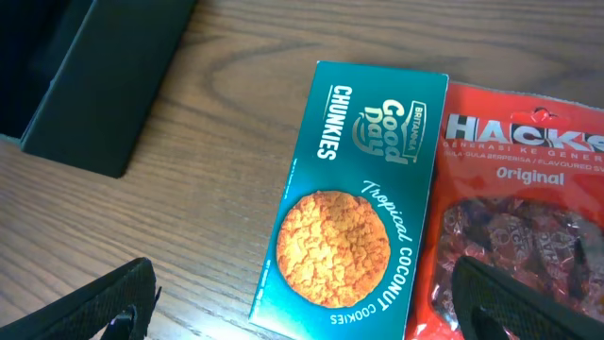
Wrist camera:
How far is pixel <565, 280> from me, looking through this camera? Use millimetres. about 148 millimetres
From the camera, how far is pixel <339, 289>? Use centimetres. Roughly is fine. about 16 centimetres
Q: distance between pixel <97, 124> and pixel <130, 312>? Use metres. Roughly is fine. about 0.19 metres
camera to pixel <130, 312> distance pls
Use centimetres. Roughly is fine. about 8 centimetres
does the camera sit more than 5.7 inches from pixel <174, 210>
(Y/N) Y
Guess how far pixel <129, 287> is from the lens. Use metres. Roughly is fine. about 0.08 metres
